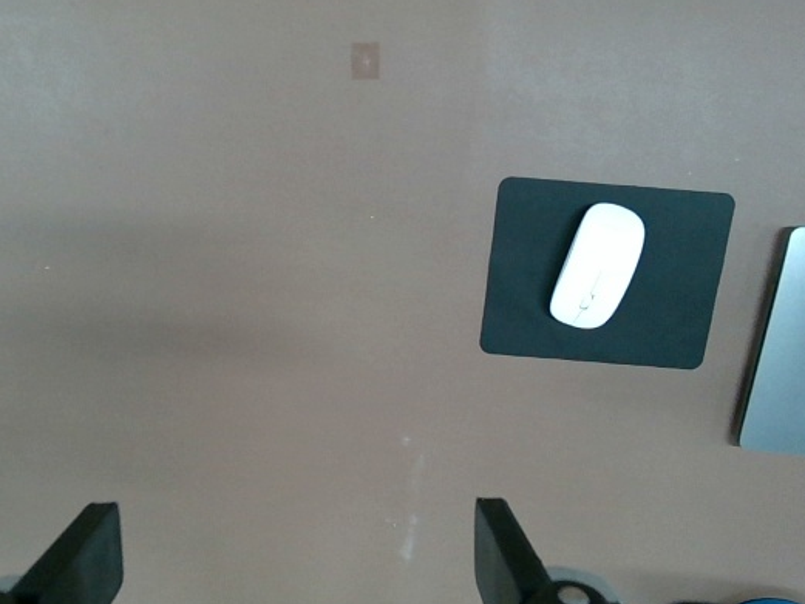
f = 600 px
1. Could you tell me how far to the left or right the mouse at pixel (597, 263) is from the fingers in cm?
Seen from the wrist camera, the mouse at pixel (597, 263) is offset from the fingertips by 23 cm to the right.
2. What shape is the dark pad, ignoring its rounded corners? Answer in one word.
Rectangle
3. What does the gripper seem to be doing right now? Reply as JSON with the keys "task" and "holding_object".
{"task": "hovering open above a surface with desk items on it", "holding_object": false}
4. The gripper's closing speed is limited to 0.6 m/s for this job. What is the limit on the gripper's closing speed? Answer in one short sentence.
The gripper's closing speed is limited to 0.6 m/s.
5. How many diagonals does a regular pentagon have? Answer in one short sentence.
A regular pentagon has five diagonals.
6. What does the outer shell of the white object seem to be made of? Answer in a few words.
Smooth white plastic
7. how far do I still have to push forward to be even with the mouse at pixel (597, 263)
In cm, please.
The approach-axis offset between the TCP and the mouse at pixel (597, 263) is 35 cm.
